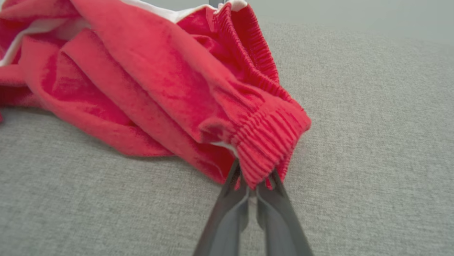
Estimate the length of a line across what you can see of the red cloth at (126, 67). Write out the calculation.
Actual size ≈ 7.9 cm
Edge pixels: (116, 148), (135, 6)
Apparent size = √((135 - 116)² + (148 - 6)²) = 143 px
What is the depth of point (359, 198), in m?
0.14
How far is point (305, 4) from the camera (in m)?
0.57
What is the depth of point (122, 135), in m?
0.14
